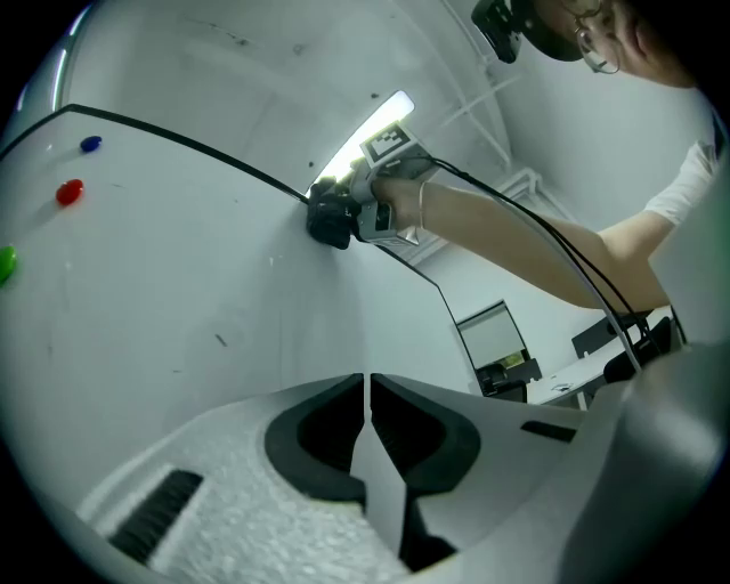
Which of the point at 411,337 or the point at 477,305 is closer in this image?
the point at 411,337

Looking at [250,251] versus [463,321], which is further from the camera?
[463,321]

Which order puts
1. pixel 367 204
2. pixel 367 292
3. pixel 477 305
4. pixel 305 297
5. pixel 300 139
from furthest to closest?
pixel 477 305 → pixel 300 139 → pixel 367 292 → pixel 367 204 → pixel 305 297

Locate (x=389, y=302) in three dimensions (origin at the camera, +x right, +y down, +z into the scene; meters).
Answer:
(0.045, 0.017, 0.312)

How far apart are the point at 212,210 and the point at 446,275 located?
2.555 metres

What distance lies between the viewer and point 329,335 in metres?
0.172

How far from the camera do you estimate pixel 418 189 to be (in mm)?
188

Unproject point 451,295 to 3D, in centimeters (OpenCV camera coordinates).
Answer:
(119.1, 3.6, 222.4)

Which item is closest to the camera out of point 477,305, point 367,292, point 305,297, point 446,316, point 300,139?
point 305,297

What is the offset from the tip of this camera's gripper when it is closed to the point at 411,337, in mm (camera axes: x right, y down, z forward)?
(78, 28, 198)

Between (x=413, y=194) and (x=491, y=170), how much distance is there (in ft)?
8.867

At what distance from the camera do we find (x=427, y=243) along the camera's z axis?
2207mm

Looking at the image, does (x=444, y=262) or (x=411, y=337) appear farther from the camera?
(x=444, y=262)

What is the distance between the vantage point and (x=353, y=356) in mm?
182

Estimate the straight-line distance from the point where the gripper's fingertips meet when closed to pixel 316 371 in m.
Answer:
0.062

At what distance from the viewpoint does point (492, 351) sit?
6.018 ft

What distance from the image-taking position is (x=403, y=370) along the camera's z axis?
23.5 centimetres

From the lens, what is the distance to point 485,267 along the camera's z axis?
6.455ft

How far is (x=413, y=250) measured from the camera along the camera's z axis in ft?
7.710

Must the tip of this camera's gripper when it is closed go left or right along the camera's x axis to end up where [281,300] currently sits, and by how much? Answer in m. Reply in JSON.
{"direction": "left", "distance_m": 0.085}

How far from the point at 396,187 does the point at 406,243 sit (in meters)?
0.075

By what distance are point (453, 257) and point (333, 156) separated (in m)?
1.974

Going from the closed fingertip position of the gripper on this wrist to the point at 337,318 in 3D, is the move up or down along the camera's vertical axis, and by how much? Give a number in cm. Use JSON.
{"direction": "up", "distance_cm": 2.4}

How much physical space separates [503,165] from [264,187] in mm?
2879

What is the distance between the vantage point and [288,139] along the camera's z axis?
1.434m

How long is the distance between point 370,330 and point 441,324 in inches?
14.97

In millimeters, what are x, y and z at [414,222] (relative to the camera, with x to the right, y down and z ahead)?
(65, -91, 209)
